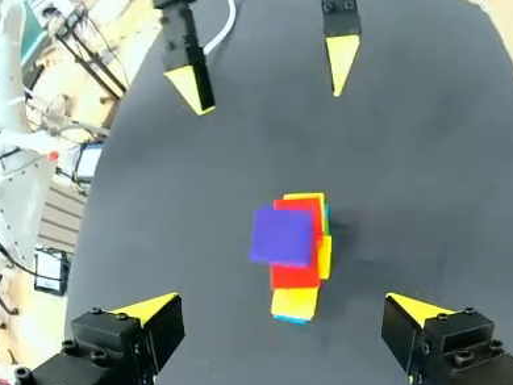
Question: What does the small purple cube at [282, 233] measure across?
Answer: About 3.3 cm.

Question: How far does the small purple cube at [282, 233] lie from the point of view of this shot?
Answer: About 15.4 cm.

